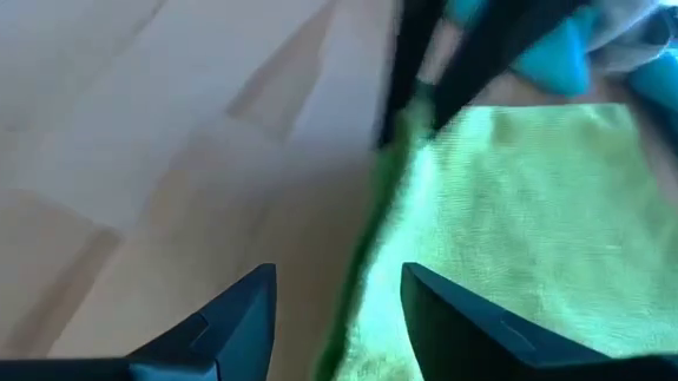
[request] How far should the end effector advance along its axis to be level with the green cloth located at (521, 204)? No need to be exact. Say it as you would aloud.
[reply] Ten centimetres.
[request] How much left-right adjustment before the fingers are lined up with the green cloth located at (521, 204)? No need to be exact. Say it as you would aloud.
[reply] Right: eleven centimetres.
